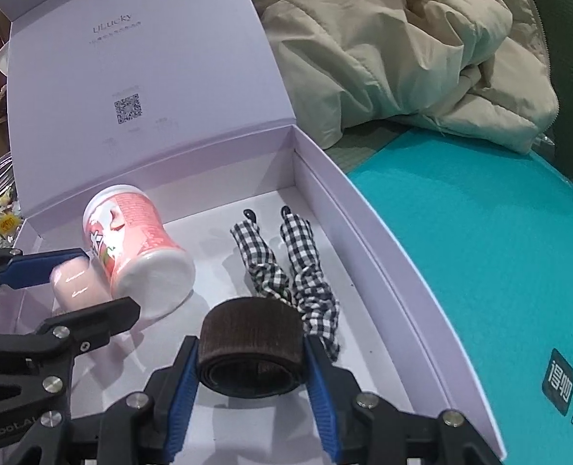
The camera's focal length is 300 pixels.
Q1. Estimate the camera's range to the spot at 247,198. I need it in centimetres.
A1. 23.3

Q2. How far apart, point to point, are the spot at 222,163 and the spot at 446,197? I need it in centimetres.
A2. 18.9

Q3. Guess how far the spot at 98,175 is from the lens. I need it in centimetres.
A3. 17.7

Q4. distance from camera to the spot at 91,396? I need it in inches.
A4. 5.0

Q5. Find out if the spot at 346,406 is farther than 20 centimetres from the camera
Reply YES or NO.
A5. NO.

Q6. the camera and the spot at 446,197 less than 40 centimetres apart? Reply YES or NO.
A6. YES.

